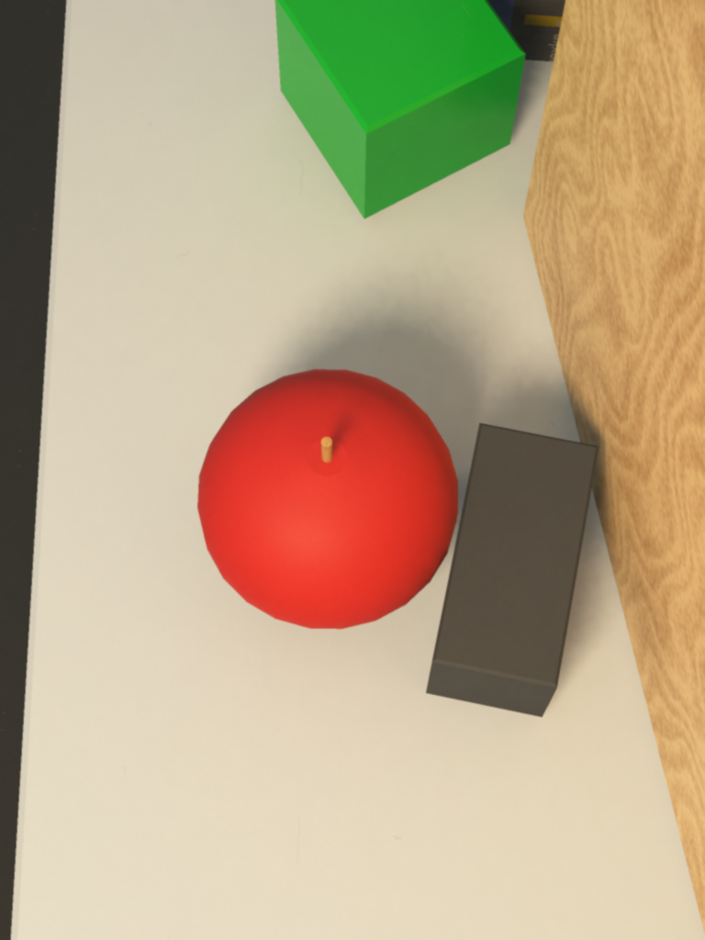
Q1. Tell me the distance between the camera and the box seen at column 513, row 571. [centimetres] Round it.
A1. 43

Q2. Tell me the distance from the viewpoint to the spot at column 50, row 58. [centimetres] Round it.
A2. 156

Q3. Say which is nearer to the lens: the spot at column 535, row 213 or the spot at column 628, row 188.
A3. spot at column 628, row 188

Q4. Range to the cube seen at column 398, row 88 (centimetres)? Round it.
A4. 46

